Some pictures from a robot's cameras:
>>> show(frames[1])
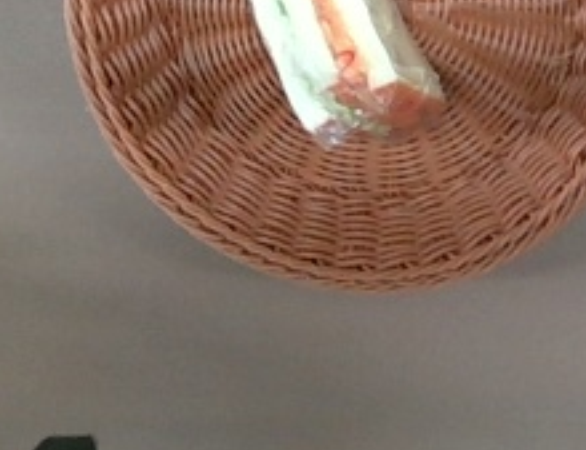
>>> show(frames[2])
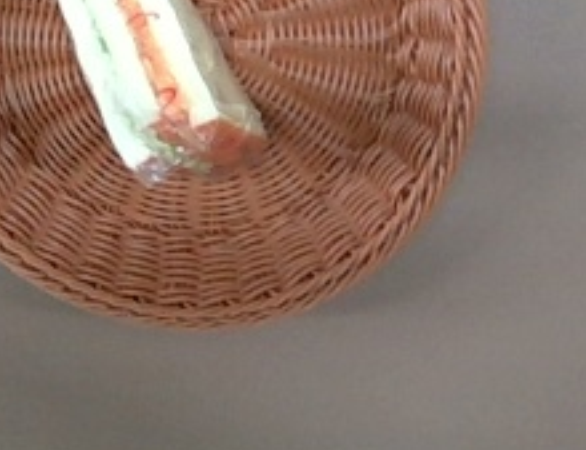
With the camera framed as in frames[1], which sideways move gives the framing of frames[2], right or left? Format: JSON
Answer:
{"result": "right"}
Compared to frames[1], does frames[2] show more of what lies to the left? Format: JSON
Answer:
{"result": "no"}
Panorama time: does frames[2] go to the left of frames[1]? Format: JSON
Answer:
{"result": "no"}
